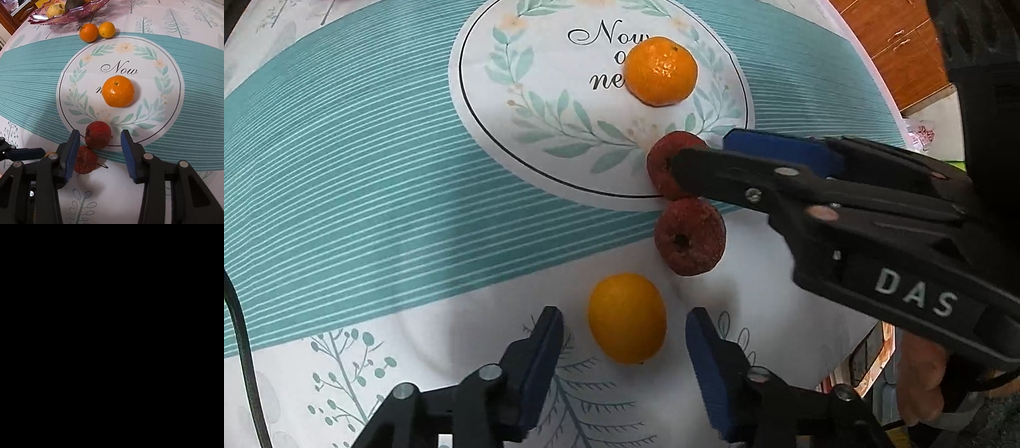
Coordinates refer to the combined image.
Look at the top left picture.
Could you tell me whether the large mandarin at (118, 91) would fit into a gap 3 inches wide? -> Yes
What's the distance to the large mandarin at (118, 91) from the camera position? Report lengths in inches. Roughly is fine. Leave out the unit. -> 5
